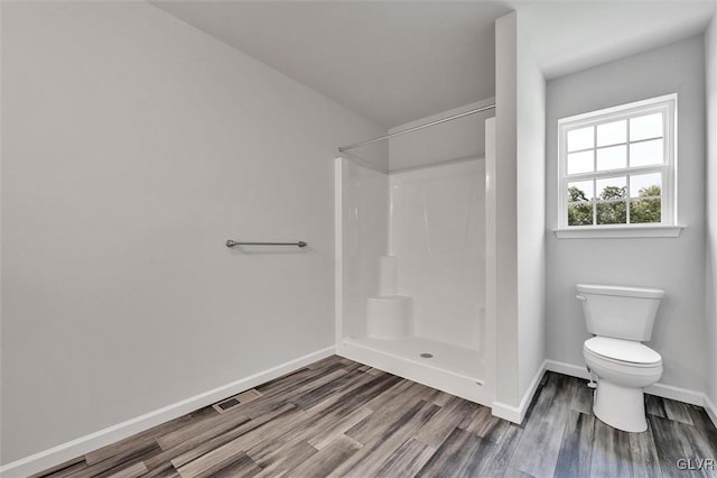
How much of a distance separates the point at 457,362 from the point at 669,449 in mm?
1128

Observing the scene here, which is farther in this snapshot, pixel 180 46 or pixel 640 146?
pixel 640 146

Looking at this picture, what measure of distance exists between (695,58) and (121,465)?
388 centimetres

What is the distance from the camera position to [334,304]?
2.76 m

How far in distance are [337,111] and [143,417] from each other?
2610mm

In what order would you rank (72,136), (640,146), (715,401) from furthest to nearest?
(640,146) > (715,401) > (72,136)

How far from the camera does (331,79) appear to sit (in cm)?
244

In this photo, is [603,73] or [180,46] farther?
[603,73]

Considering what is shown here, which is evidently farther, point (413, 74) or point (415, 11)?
point (413, 74)

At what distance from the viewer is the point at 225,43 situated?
202 centimetres

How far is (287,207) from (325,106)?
39.5 inches

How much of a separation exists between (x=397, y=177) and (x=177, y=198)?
7.15 ft

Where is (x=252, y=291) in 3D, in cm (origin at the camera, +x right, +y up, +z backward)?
(-74, -37, -216)

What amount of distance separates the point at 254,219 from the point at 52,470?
1.56 metres

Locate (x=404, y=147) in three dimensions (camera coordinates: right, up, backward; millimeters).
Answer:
(503, 989, -3328)

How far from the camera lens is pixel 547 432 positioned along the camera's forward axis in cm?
163

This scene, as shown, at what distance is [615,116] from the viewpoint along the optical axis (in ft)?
7.36

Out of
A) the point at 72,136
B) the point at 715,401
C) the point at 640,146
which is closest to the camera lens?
the point at 72,136

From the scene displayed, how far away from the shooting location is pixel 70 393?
4.73 ft

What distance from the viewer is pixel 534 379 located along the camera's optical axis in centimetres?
212

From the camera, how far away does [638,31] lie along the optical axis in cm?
189

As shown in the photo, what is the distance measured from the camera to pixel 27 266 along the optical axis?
1.34 m

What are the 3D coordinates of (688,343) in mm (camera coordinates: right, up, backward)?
(2103, -668, -1959)
